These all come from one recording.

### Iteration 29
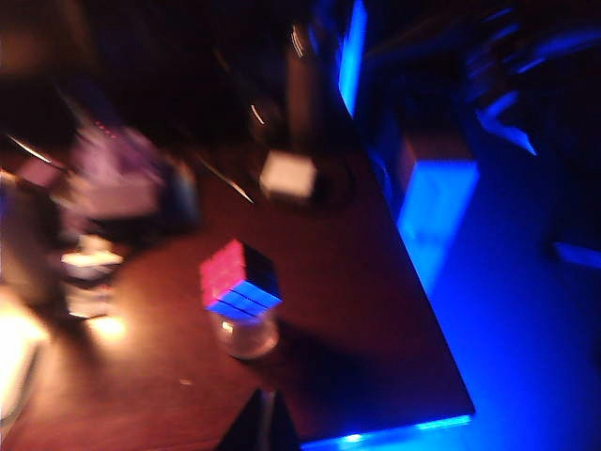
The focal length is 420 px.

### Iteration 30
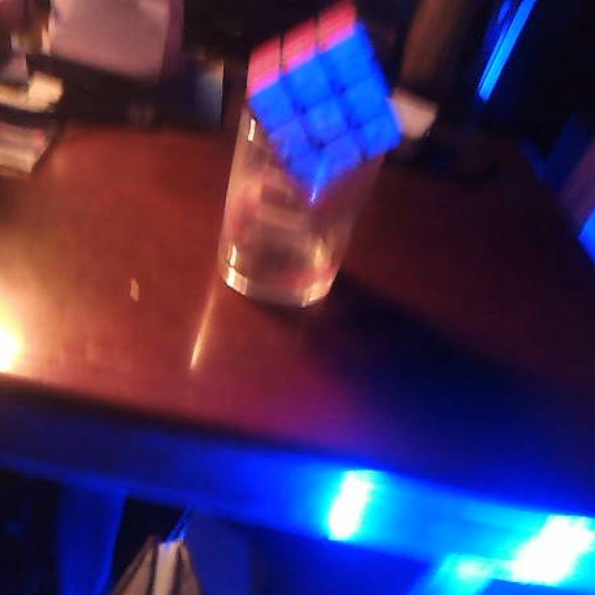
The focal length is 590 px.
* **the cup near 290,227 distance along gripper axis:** 9.1 in.
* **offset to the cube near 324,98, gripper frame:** Right: 2.1 in, up: 1.3 in, forward: 9.0 in.
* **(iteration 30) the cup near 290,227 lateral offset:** Right: 1.7 in.
